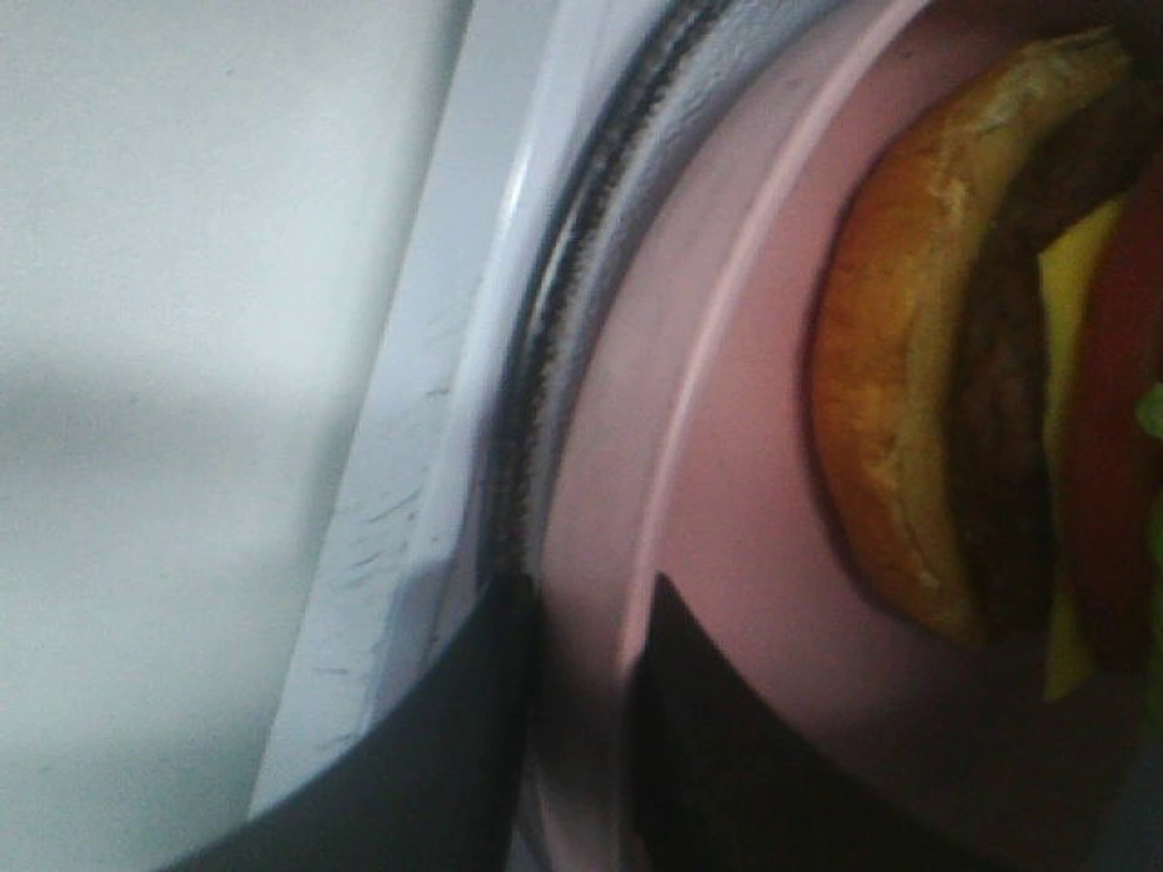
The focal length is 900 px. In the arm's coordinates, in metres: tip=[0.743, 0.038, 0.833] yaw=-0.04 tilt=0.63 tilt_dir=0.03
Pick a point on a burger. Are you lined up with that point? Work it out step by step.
Burger: pixel (987, 340)
Going straight down, the gripper lands at: (353, 463)
Error right in the image ~ 0.072 m
Error up in the image ~ 0.033 m
Image right, in the arm's axes = (cos(yaw), sin(yaw)) = (cos(-0.04), sin(-0.04)) = (0.999, -0.040)
Image up, in the arm's axes = (-sin(yaw), cos(yaw)) = (0.040, 0.999)
Move = error right * image right + error up * image up = 0.072 * (0.999, -0.040) + 0.033 * (0.040, 0.999) = (0.073, 0.030) m
Target = tip + move = (0.743, 0.038) + (0.073, 0.030) = (0.816, 0.068) m
Distance to move = sqrt(0.073**2 + 0.030**2) = 0.079 m
Lined up (within 0.02 m)? 0.079 >= 0.02, so no
